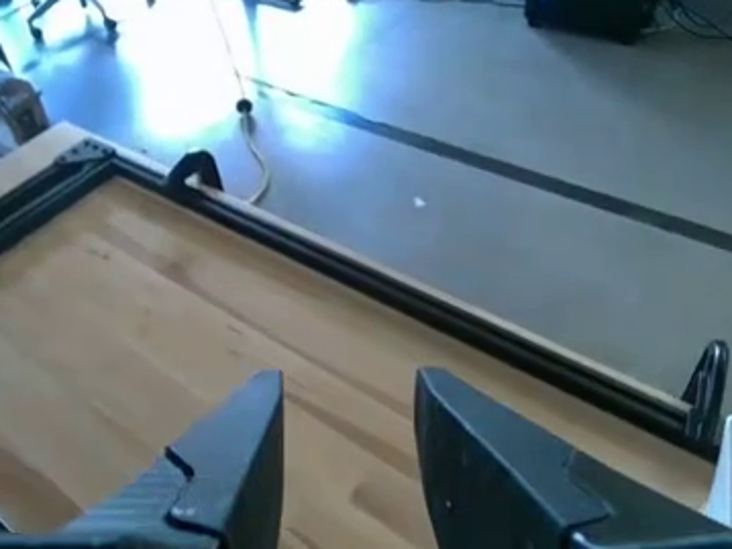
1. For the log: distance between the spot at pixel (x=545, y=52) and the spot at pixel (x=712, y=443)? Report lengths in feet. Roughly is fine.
8
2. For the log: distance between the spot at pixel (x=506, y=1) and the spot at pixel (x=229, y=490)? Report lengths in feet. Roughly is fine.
11
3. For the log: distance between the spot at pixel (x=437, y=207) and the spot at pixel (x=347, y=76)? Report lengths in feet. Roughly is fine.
3
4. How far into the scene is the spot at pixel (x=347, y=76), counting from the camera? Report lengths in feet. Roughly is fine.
9
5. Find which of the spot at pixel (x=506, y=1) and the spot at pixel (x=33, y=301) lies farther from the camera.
spot at pixel (x=506, y=1)
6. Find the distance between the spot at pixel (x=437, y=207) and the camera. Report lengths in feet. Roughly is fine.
7
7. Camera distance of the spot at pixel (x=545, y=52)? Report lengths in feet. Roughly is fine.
9
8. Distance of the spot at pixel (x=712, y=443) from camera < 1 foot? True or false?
false
